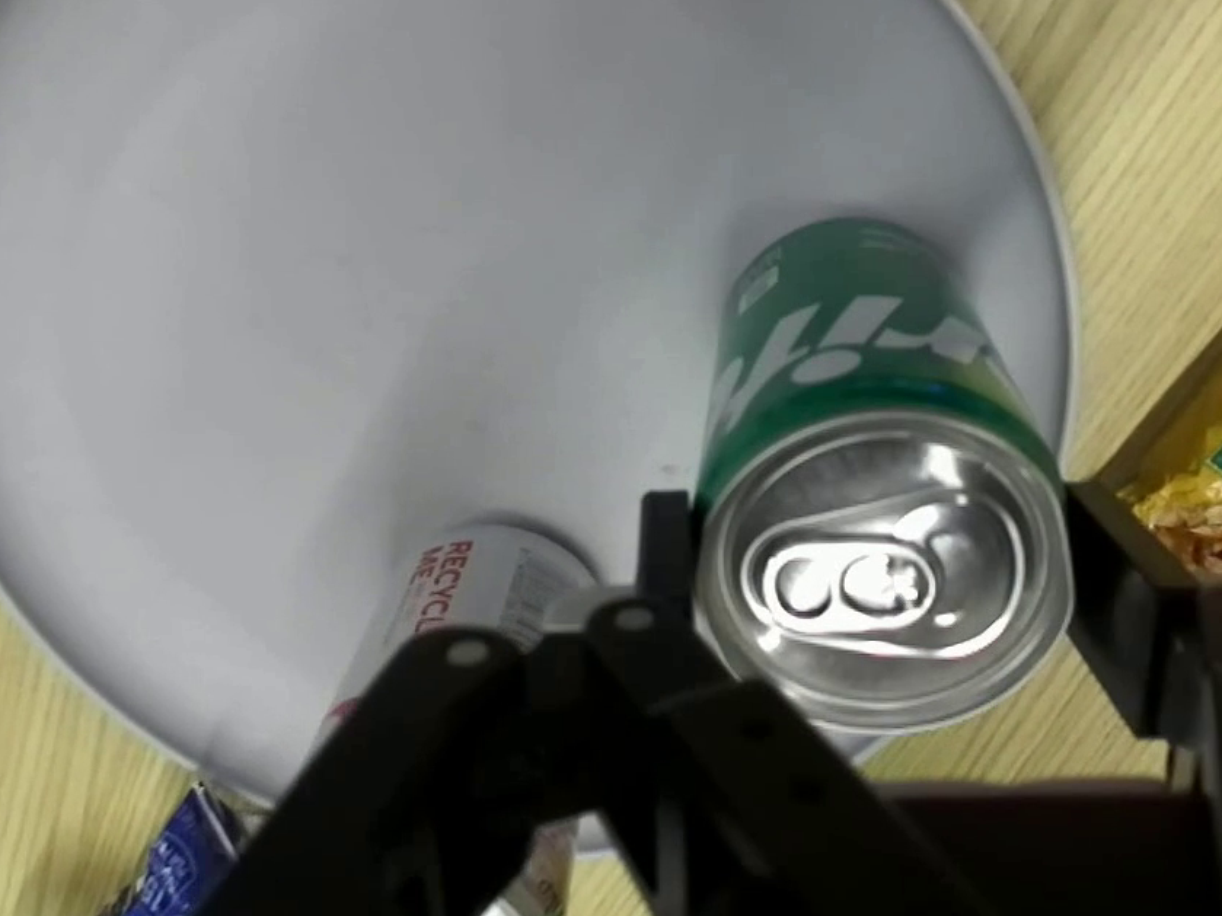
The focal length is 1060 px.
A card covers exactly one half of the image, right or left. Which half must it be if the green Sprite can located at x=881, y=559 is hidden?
right
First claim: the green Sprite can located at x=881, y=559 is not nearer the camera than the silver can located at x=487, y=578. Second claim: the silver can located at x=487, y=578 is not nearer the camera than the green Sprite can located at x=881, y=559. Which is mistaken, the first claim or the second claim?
the first claim
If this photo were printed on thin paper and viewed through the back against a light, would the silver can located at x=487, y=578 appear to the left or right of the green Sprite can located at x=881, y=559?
right
